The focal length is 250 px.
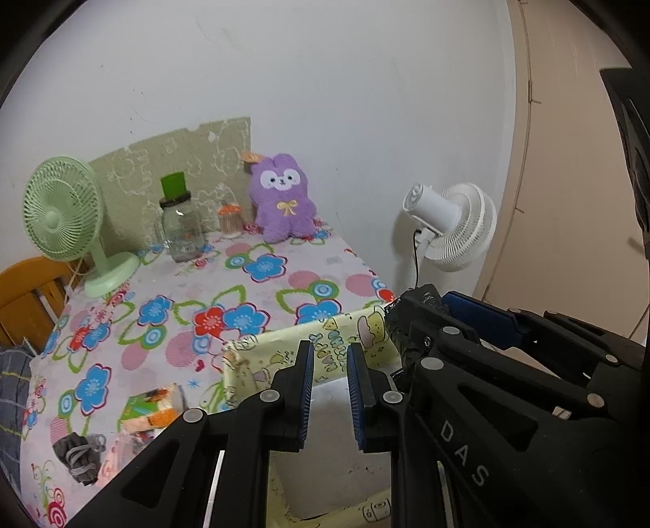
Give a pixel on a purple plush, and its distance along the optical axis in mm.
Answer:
(282, 199), 503 mm

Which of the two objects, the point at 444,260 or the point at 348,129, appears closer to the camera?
the point at 348,129

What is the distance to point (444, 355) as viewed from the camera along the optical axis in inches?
3.02

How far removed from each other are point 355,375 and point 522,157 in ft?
3.796

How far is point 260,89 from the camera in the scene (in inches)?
17.34

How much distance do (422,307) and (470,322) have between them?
0.121 feet

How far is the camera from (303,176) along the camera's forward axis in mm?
543

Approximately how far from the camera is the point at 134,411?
172 mm

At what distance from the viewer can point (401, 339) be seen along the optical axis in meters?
0.129

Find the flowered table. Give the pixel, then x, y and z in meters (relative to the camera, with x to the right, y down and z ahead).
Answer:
(228, 280), at (-0.176, -0.007, 0.418)

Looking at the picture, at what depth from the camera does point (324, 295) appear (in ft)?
1.266

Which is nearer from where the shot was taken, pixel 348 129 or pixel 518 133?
pixel 348 129

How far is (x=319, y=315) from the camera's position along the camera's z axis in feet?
1.142

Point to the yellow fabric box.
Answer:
(325, 345)

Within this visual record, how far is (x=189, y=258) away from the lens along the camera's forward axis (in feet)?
1.544

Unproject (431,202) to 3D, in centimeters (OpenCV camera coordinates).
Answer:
(27.6, -21.6, 60.0)

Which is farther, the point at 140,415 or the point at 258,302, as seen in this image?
the point at 258,302

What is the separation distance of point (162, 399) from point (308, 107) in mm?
651

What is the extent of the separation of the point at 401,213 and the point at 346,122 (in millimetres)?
359

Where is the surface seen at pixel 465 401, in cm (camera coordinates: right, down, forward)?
(3.3, 2.8, 4.9)
